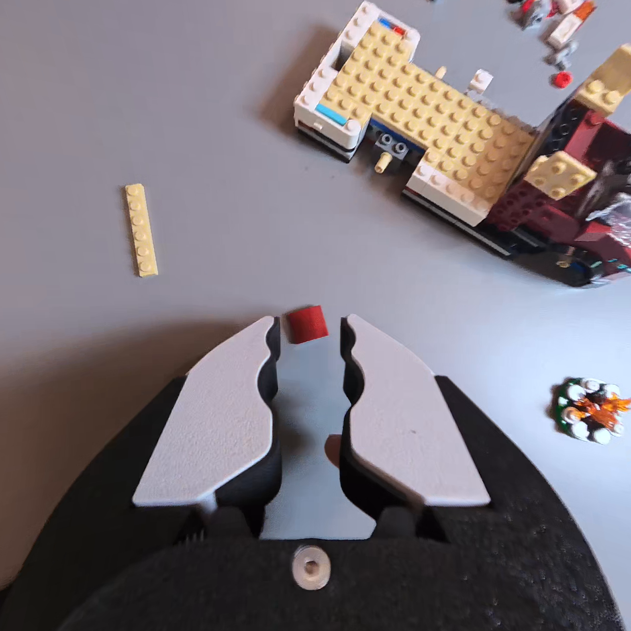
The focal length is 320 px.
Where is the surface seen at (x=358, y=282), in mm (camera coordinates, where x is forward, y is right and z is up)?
(171, 22, 16)

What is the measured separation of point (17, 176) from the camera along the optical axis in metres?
0.173

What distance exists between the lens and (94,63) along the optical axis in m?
0.184

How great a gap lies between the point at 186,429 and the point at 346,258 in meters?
0.123

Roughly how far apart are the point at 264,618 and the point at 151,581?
18 millimetres

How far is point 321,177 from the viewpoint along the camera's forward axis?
0.179m

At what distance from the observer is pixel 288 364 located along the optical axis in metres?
0.163

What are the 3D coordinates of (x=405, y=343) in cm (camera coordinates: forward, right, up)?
(16.7, 4.7, -1.5)

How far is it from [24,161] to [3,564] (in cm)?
20.0

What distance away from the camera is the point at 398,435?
0.074 m

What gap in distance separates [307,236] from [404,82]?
8.5 centimetres

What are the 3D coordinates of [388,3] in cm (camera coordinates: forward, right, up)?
(19.6, 4.1, 17.3)

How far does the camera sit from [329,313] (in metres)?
0.168

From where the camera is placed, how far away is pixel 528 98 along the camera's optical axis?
0.190m

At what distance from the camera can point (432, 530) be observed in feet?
0.193

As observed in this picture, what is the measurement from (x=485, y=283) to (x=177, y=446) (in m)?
0.165

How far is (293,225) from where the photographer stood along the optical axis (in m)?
0.175

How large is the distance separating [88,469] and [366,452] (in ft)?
0.195
